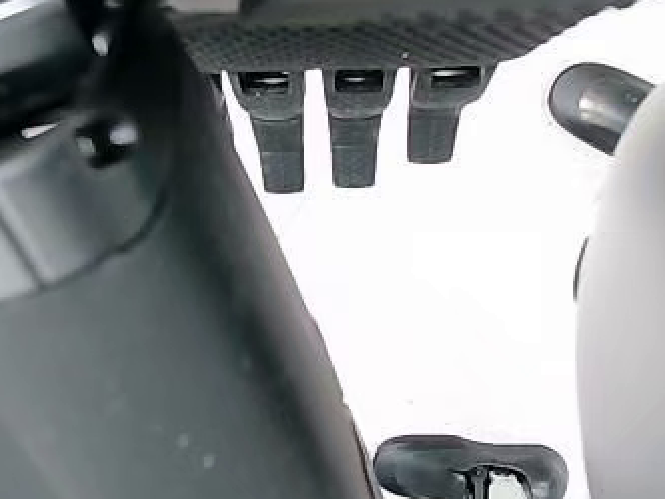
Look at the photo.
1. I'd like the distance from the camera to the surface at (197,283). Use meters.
Approximately 0.067 meters.
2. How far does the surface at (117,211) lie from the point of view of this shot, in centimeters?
Approximately 5.9 centimeters.
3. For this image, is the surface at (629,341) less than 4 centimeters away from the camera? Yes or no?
No.
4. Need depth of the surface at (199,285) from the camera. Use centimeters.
Approximately 6.7 centimeters.
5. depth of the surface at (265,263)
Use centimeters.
Approximately 7.5 centimeters.
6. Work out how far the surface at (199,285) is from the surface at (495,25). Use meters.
Approximately 0.049 meters.
